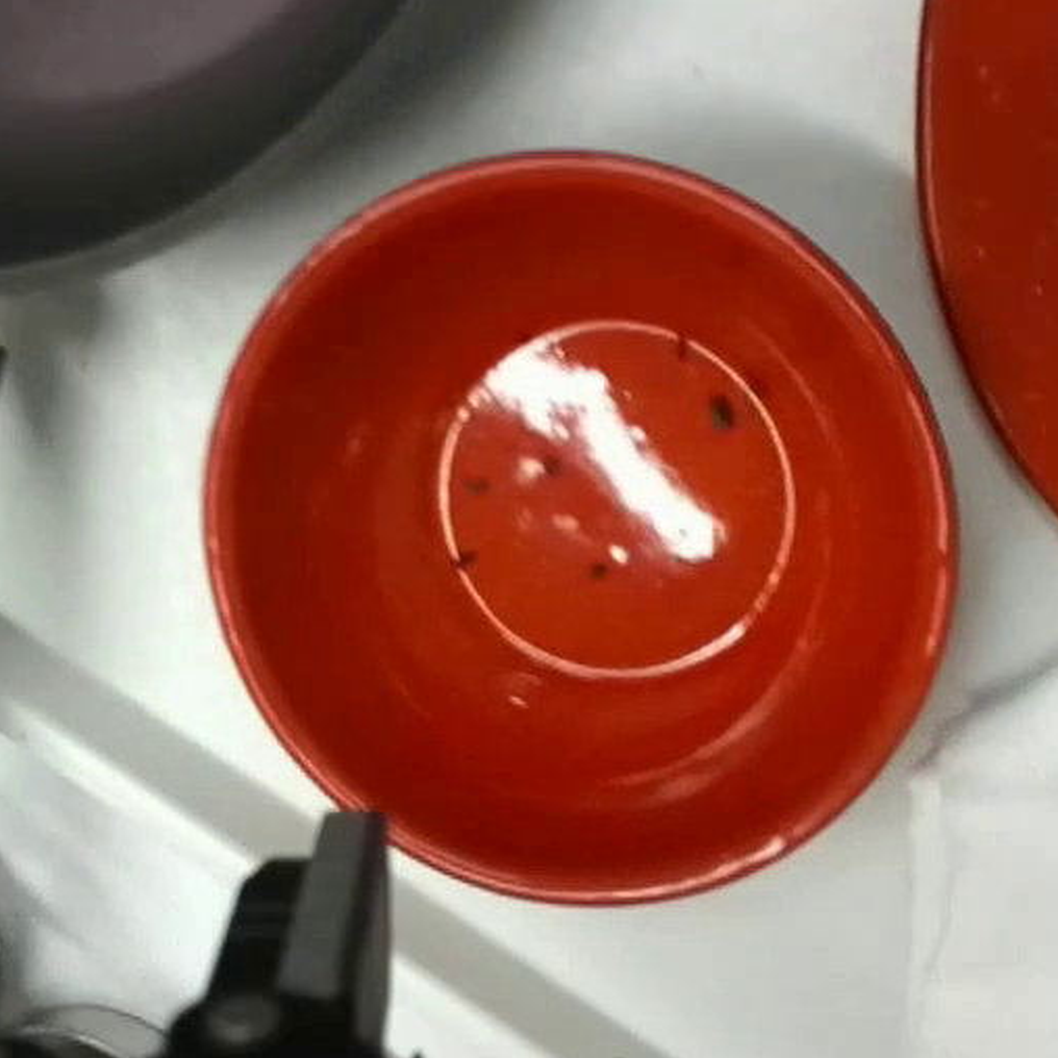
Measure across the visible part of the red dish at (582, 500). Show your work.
Physical size ≈ 16.5 cm
Edges: (269, 309), (894, 746)
Size in the image = √((894 - 269)² + (746 - 309)²) = 763 px
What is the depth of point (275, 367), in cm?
34.4
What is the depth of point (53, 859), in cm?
47.0
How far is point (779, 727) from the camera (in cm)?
35.5
